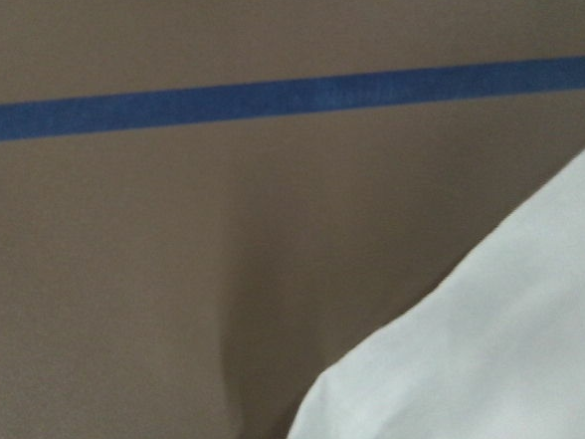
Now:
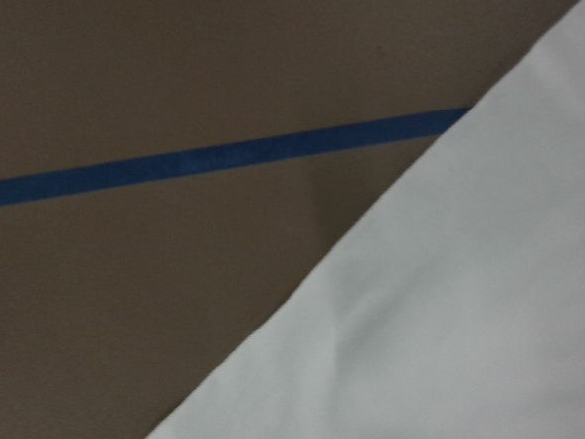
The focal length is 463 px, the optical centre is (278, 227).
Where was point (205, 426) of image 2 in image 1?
out of view
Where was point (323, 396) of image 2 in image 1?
[467, 410]
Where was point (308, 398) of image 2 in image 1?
[449, 412]
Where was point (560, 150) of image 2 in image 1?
out of view
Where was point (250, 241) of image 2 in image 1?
[394, 206]
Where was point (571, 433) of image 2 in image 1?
out of view
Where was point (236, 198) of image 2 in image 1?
[382, 148]
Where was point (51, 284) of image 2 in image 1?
[129, 246]
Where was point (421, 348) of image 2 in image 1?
out of view
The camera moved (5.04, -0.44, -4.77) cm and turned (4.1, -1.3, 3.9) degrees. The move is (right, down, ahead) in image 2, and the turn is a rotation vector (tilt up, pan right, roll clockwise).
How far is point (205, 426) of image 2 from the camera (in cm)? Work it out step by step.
Same point in image 1: out of view, so can't triangulate
Depth by eye ~ 19.0 cm
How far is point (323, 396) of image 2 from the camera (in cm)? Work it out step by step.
Same point in image 1: (467, 410)
Lens distortion: small
With the camera's turn undone = (467, 410) rotated by (-4.1, 1.3, -3.9) degrees = (499, 437)
Shift in x = 499 - 323 = 176 px
Pixels from centre = 499 - 278 = 221 px
Depth = (focal length * move right - pixels from centre * move ahead) / shift = (463 * 5.04 - 221 * (-4.77)) / 176 = (2333.52 - (-1054.17)) / 176 = 3387.69 / 176 = 19.2 cm
